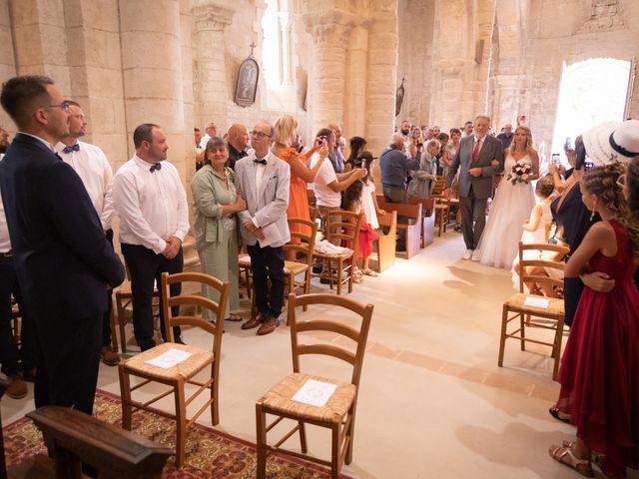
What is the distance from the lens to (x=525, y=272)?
15.6 feet

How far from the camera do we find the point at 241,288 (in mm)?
5648

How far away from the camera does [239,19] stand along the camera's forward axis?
13.1 m

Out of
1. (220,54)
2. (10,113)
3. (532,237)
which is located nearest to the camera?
(10,113)

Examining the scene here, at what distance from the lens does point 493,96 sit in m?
19.3

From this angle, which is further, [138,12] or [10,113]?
[138,12]

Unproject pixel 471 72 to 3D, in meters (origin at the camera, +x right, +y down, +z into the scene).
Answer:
(4.20, -4.61, 13.10)

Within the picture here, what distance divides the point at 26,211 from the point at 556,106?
57.2 feet

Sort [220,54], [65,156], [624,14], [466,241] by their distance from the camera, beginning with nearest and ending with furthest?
[65,156] < [466,241] < [220,54] < [624,14]

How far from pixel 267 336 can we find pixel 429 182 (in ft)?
16.7

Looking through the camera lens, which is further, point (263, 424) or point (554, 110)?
point (554, 110)

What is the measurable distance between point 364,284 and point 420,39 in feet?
48.3

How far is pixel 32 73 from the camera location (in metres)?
4.22

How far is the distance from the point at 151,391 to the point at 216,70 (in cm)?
1037

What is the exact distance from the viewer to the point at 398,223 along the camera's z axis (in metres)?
7.36

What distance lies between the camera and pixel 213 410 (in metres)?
2.96

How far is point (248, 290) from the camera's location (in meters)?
5.18

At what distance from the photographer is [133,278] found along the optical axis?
3.64 metres

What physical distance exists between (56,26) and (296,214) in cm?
286

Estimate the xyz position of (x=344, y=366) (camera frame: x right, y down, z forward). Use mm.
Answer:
(203, 1016, 3793)

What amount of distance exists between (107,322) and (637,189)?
12.3ft

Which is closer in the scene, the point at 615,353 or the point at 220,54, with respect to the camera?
the point at 615,353

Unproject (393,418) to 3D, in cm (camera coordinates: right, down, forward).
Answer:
(49, 117, 310)
